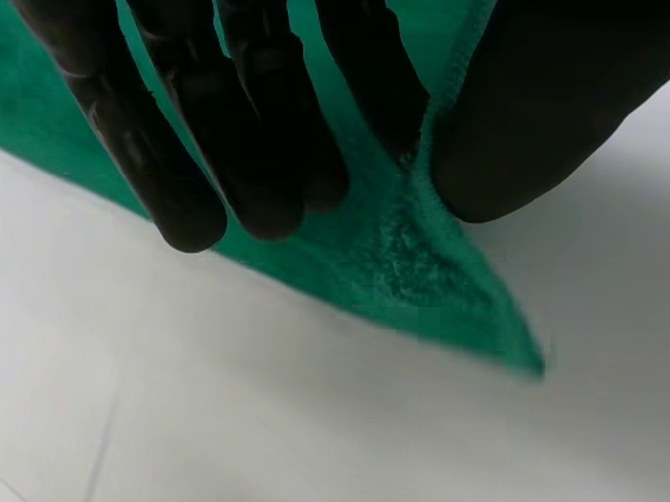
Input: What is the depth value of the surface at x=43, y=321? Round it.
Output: That's 28 centimeters.
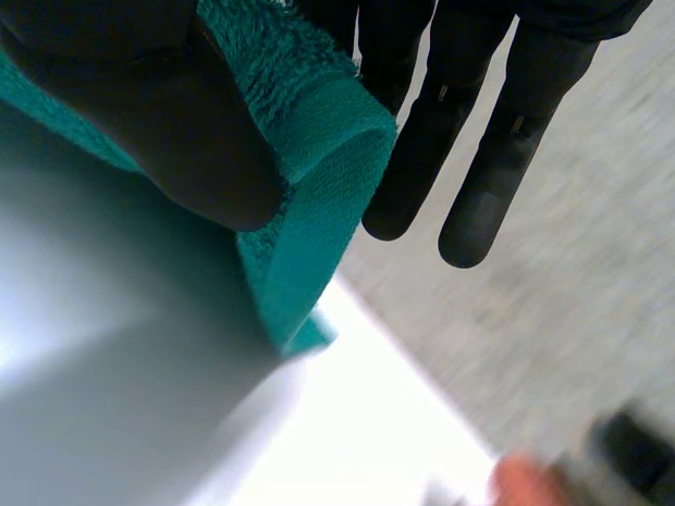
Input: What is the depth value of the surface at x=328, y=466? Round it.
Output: That's 28 centimeters.
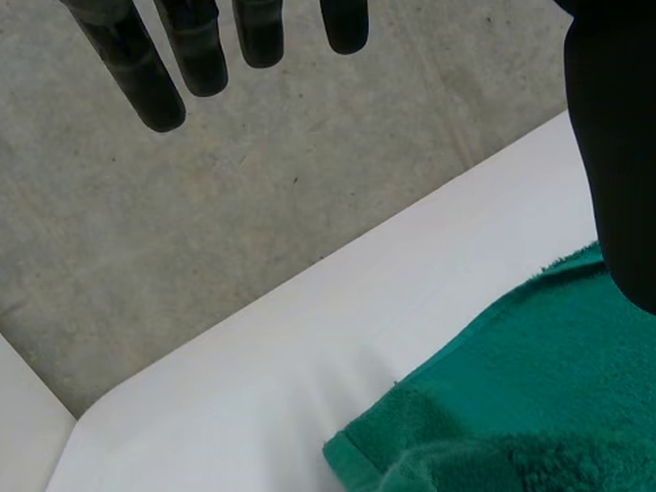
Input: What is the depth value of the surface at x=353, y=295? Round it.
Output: That's 49 centimeters.
